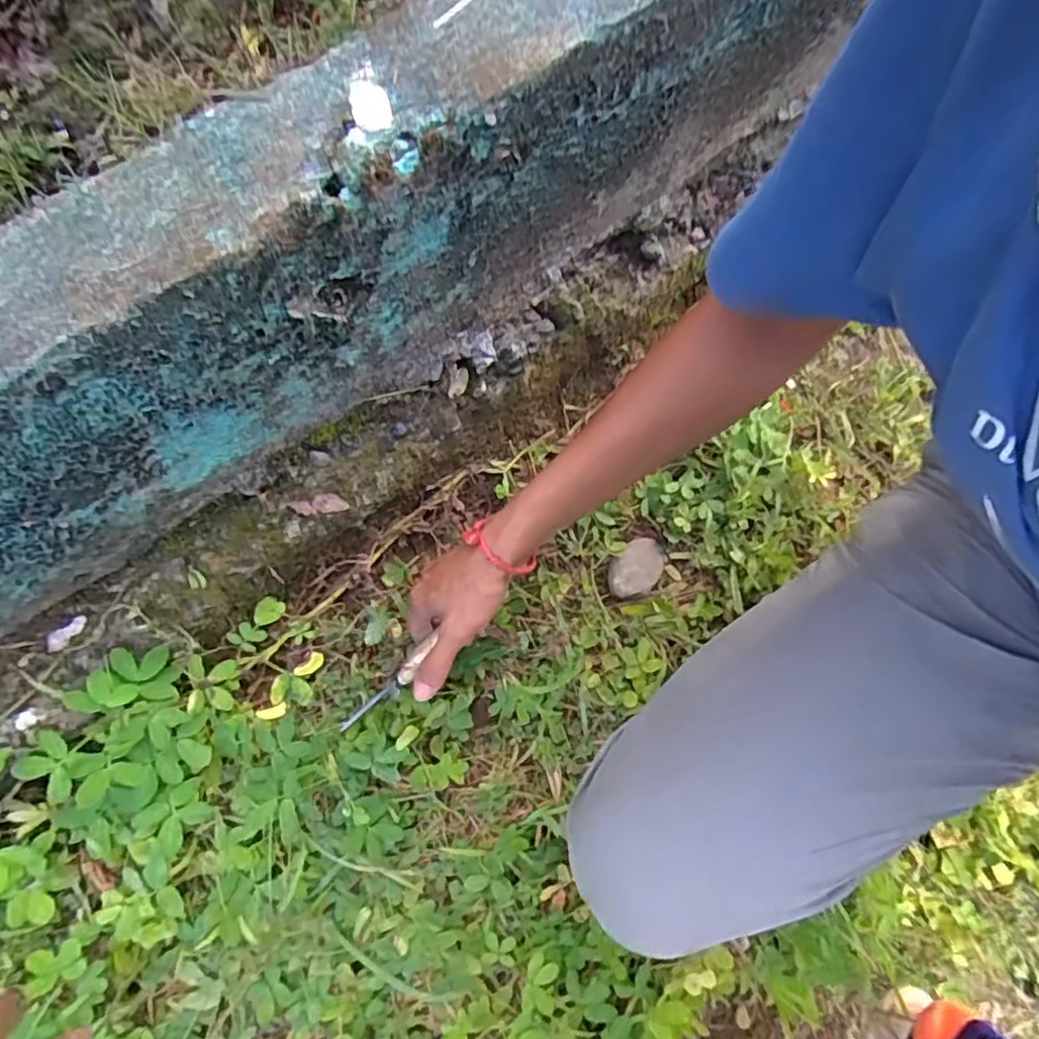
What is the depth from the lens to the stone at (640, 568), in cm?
58.7
